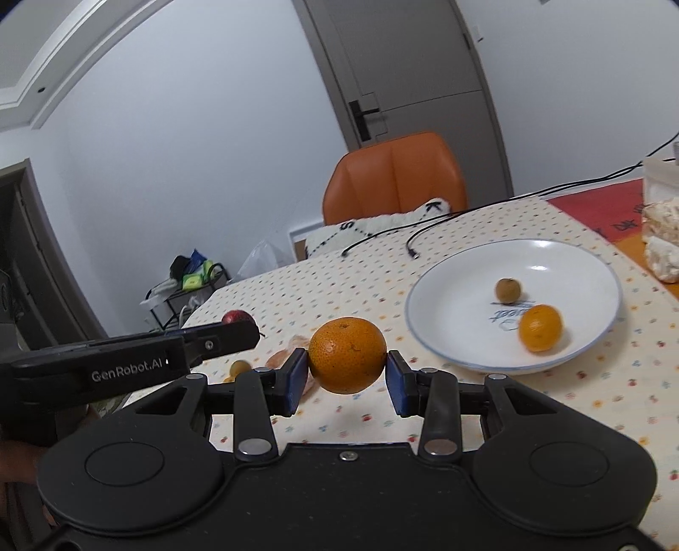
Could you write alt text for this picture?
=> A black gripper holds an orange fruit over a patterned table with a white plate of fruit, with an orange-brown chair and a grey door behind.
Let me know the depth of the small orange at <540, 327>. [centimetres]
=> around 20.9 centimetres
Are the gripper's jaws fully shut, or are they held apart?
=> The jaws are held apart, with an orange fruit between them.
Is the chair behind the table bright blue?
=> No, the chair behind the table is orange-brown.
